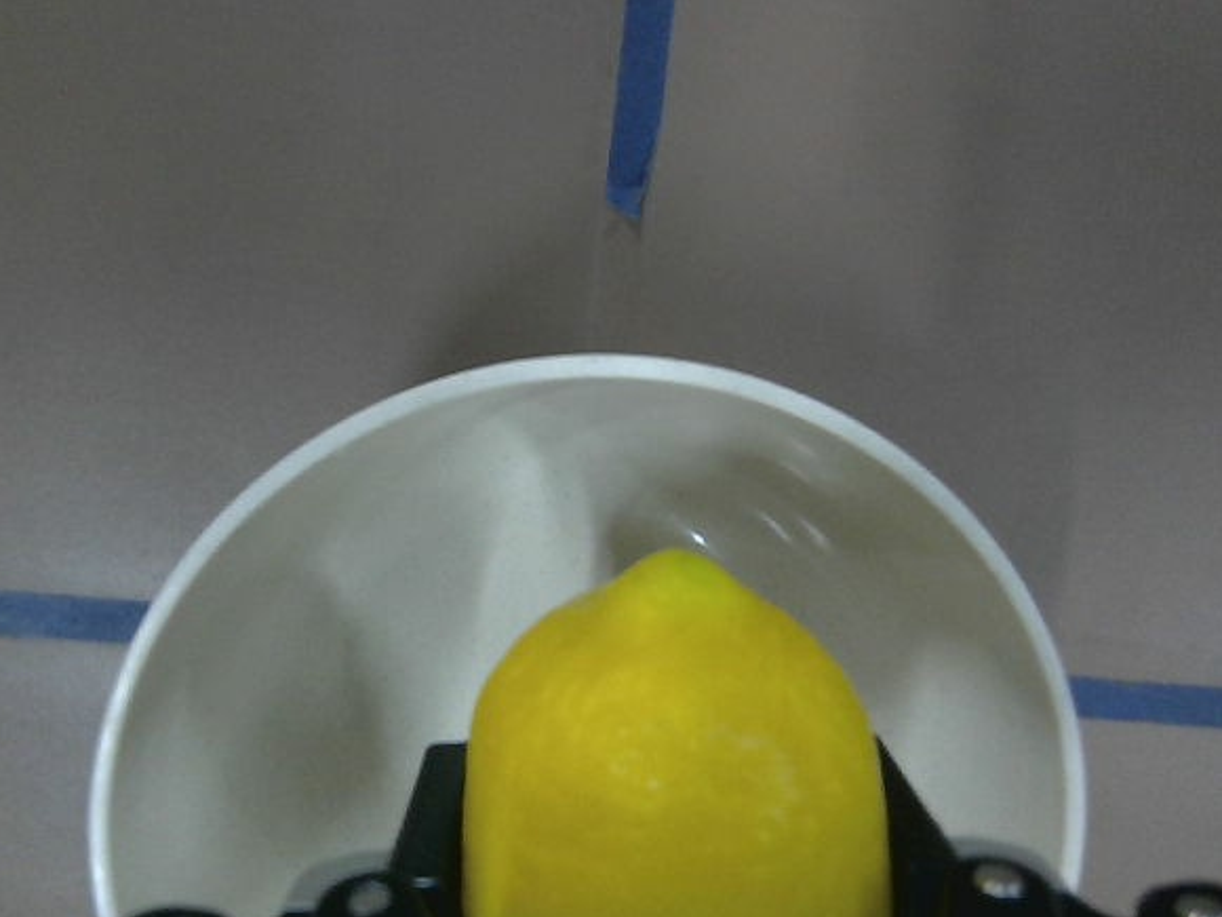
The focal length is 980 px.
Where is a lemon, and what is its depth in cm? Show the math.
Position in the image: (673, 778)
Opposite edges: (470, 746), (875, 746)
Apparent size = 875 − 470 = 405 px
Real size ≈ 5.5 cm
Depth = focal length × real size / apparent size = 980 × 5.5 / 405 = 13.3 cm
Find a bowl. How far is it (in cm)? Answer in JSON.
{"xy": [327, 631], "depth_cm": 18.8}
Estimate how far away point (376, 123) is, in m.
0.197
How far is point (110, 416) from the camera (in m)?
0.203
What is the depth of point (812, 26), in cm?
19.8
